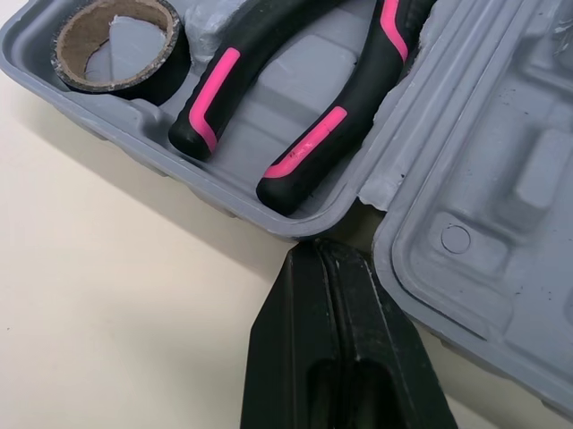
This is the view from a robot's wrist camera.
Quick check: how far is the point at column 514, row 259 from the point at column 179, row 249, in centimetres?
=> ~9.1 cm.
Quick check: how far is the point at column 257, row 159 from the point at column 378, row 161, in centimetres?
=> ~3.4 cm.
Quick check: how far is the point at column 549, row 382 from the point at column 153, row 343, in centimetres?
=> ~9.5 cm.
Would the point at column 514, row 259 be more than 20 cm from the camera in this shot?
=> No.
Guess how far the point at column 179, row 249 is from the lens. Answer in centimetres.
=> ~10.4 cm.
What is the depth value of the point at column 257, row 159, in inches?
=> ~4.0 in.
